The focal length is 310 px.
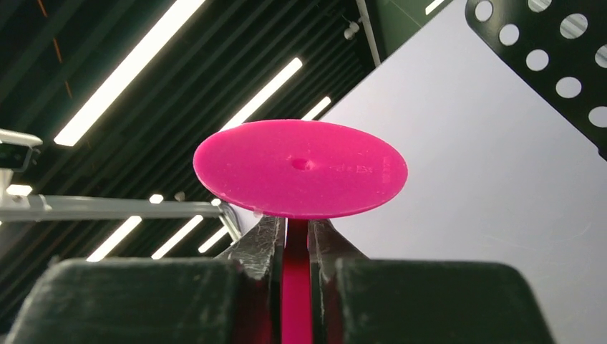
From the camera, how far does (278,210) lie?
0.291ft

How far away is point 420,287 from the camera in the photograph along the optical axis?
0.03 metres

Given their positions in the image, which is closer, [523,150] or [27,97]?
[523,150]

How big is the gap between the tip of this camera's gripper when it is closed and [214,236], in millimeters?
3533

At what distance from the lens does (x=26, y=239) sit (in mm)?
2200

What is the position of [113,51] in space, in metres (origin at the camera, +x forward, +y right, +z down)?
(1.520, -0.951, -0.604)

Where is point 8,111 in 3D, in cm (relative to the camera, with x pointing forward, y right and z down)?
(157.2, -152.1, -31.5)

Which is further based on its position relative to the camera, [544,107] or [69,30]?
[69,30]

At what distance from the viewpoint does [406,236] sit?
0.81 metres

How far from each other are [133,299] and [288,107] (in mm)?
2545

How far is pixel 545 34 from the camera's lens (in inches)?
11.44

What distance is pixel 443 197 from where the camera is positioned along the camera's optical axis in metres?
0.79

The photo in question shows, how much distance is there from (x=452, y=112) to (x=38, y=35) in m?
1.76

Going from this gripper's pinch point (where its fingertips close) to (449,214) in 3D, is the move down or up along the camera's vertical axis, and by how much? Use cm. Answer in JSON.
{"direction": "down", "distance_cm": 8.9}

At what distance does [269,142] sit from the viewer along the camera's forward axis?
116 millimetres

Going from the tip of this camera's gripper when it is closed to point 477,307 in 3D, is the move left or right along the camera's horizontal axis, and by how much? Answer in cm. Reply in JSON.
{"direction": "right", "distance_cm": 2.1}

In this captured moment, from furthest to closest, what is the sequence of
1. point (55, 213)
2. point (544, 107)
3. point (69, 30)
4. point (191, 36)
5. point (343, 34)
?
point (343, 34) → point (191, 36) → point (69, 30) → point (544, 107) → point (55, 213)

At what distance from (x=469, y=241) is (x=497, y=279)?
841 millimetres

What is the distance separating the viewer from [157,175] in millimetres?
2220

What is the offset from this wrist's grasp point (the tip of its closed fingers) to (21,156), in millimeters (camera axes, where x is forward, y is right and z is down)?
(319, -430, -42)

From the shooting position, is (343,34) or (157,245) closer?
(343,34)

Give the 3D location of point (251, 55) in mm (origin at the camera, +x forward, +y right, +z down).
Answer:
(2034, -353, -774)

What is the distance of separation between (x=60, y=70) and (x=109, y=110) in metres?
0.32

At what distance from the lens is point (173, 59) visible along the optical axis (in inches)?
70.32

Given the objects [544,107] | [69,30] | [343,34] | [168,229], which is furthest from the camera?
[168,229]

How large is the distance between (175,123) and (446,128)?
1.69 metres

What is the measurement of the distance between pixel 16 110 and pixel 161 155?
2.442 ft
